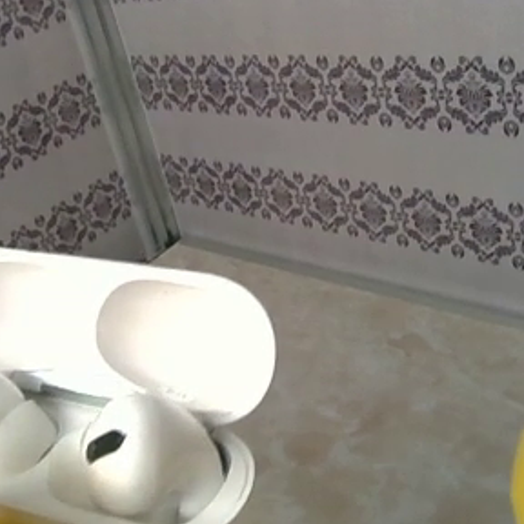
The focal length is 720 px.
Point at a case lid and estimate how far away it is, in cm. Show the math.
Location: (100, 328)
Edges: (91, 394), (123, 263)
Size in pixels = √((123 − 91)² + (394 − 263)²) = 135 px
Physical size ≈ 2.1 cm
Depth = focal length × physical size ÷ size in pixels = 720 × 2.1 ÷ 135 = 11.2 cm
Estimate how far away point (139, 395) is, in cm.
9.7
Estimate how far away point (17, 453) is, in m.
0.101
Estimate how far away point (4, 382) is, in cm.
10.7
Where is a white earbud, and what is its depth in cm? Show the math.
Location: (153, 459)
Edges: (85, 472), (214, 448)
Size in pixels = √((214 − 85)² + (472 − 448)²) = 131 px
Physical size ≈ 1.7 cm
Depth = focal length × physical size ÷ size in pixels = 720 × 1.7 ÷ 131 = 9.3 cm
